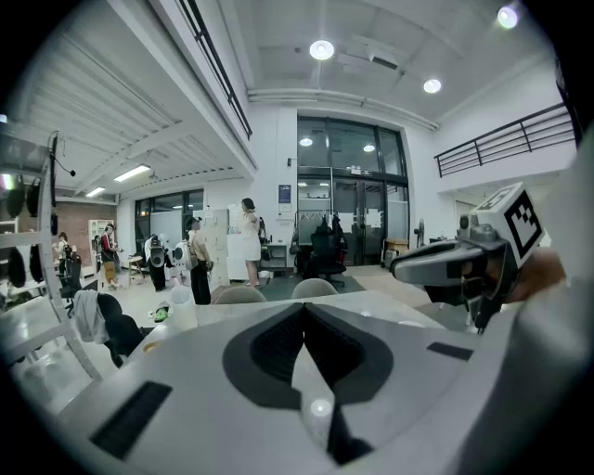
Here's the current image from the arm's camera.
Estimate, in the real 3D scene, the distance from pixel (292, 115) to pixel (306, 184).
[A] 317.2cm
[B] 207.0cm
[B]
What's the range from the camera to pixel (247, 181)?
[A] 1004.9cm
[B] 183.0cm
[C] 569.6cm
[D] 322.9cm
[D]
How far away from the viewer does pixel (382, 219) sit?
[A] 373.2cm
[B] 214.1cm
[A]
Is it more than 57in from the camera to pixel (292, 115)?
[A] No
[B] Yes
[B]
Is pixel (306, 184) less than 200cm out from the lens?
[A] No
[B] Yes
[A]
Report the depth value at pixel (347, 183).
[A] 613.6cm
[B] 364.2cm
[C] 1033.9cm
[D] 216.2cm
[B]
